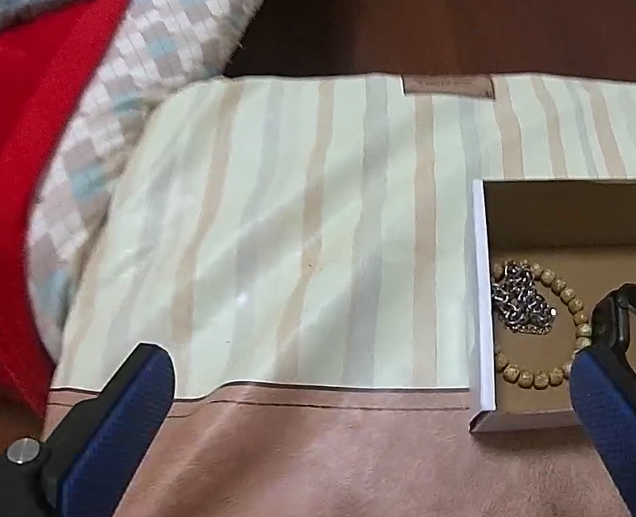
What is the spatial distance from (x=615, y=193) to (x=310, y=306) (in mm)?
186

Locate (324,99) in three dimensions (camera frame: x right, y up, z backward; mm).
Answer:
(4, 128, -381)

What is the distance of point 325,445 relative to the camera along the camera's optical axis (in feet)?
0.83

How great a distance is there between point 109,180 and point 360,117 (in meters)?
0.21

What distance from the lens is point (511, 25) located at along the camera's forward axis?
1061mm

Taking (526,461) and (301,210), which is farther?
(301,210)

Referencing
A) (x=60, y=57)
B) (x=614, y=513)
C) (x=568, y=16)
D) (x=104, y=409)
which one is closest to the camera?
(x=104, y=409)

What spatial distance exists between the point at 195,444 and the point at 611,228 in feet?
0.89

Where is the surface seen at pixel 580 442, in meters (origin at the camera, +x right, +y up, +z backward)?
(0.141, -0.106, -0.228)

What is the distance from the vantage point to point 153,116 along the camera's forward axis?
41.0 centimetres

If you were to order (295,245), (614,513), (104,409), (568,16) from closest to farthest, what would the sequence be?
(104,409), (614,513), (295,245), (568,16)

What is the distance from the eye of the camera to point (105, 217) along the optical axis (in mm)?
360

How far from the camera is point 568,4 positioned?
107.7cm

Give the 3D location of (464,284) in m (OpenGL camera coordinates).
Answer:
(0.088, -0.017, -0.284)

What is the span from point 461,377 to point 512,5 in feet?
3.95

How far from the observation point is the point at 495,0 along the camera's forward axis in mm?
1120

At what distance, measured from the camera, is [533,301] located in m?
0.27

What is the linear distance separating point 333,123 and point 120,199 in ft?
0.59

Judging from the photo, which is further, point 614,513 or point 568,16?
point 568,16

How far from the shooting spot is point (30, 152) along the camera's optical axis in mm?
339

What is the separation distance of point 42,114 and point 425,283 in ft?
1.11

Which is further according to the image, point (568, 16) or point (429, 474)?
point (568, 16)

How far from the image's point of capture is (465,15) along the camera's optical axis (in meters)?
1.10
